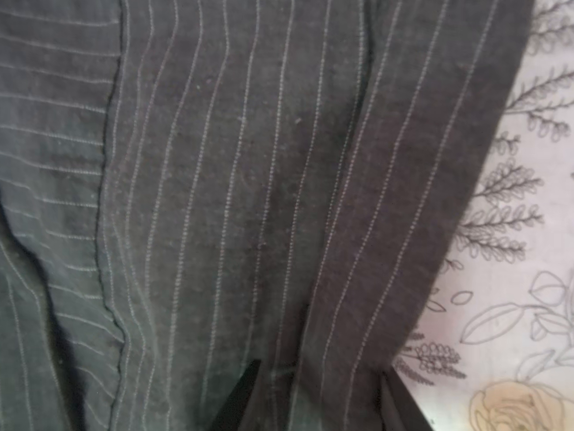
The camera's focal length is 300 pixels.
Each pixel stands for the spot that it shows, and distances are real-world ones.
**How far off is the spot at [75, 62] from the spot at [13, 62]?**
Roughly 2.8 centimeters.

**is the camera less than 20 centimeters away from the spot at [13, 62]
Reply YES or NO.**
YES.

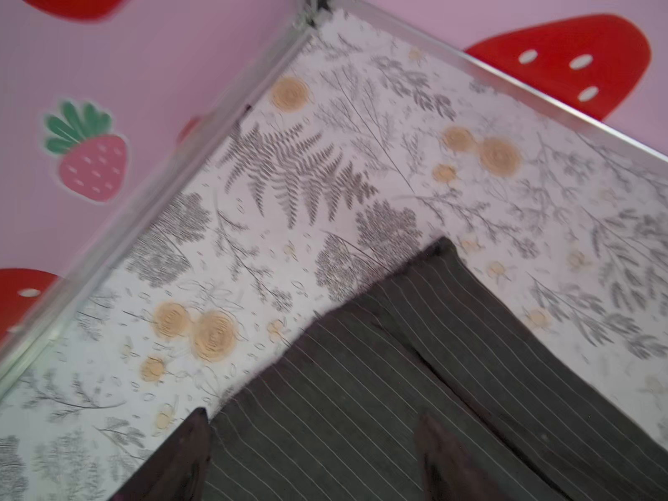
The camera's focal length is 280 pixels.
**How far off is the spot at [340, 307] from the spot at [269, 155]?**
Roughly 15.6 centimeters.

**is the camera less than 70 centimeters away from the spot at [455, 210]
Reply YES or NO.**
YES.

